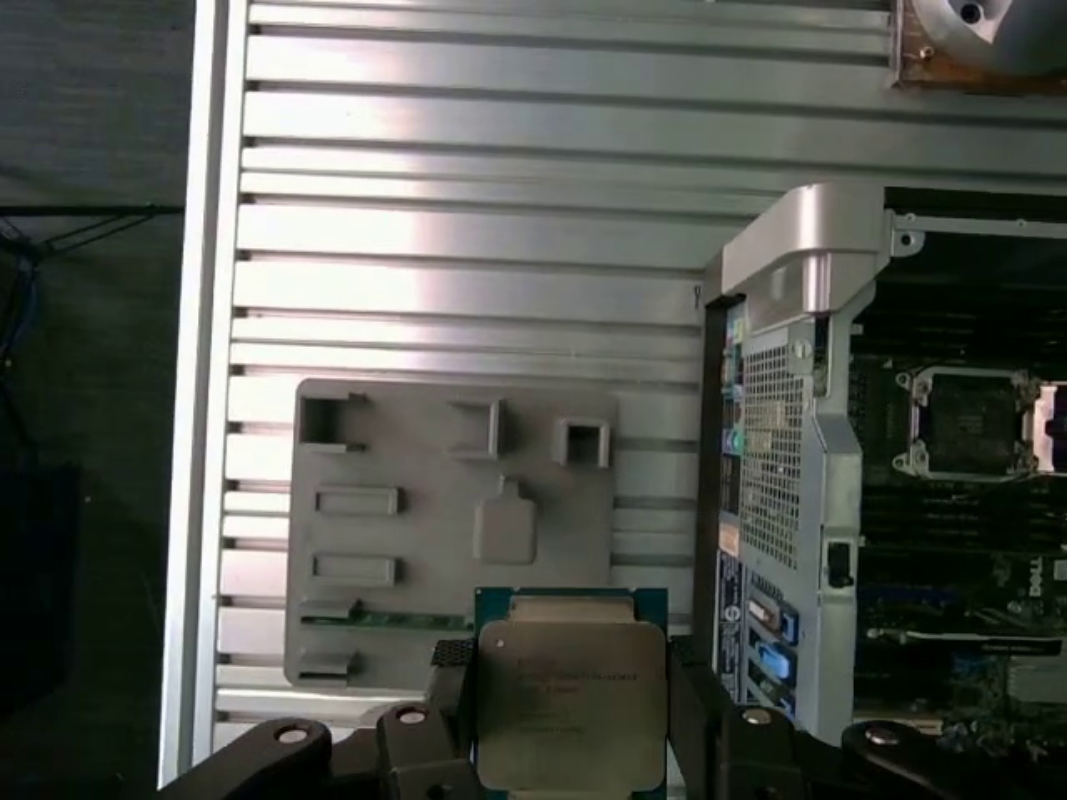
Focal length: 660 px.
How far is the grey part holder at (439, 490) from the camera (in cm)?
44.8
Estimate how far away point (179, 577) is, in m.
0.453
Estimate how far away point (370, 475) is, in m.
0.449
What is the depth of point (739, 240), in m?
0.371
